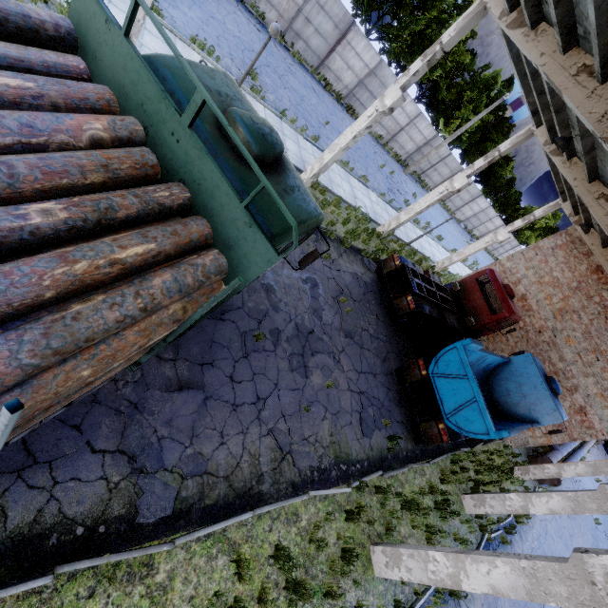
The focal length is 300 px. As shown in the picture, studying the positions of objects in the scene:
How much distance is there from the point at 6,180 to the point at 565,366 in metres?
21.5

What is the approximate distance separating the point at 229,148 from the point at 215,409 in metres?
4.87

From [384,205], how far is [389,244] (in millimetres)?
3817

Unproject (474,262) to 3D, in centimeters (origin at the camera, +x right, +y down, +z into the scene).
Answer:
(1888, -458, 3366)

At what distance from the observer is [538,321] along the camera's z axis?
17.2 meters

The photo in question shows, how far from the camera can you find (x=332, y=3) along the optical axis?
18.1 m

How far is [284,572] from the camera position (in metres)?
5.83

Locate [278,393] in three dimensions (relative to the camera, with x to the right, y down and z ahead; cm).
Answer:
(-62, 221, 748)

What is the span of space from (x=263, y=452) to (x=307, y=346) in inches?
129

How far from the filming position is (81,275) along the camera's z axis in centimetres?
214

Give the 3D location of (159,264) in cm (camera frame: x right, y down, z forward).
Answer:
(-131, -36, 274)

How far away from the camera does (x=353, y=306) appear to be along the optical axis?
1176cm

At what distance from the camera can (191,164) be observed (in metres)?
3.21

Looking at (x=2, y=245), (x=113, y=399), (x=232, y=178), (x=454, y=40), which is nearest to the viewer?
(x=2, y=245)

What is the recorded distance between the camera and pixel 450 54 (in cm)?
2411

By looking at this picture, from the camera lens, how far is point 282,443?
274 inches

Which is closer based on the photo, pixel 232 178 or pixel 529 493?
pixel 232 178

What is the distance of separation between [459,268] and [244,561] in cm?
2833

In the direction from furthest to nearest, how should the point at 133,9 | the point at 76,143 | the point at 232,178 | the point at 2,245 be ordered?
the point at 232,178
the point at 133,9
the point at 76,143
the point at 2,245

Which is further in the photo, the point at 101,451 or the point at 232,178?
the point at 101,451

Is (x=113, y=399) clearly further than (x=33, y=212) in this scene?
Yes

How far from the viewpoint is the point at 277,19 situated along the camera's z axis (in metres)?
18.2

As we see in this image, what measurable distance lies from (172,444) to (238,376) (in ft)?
6.39
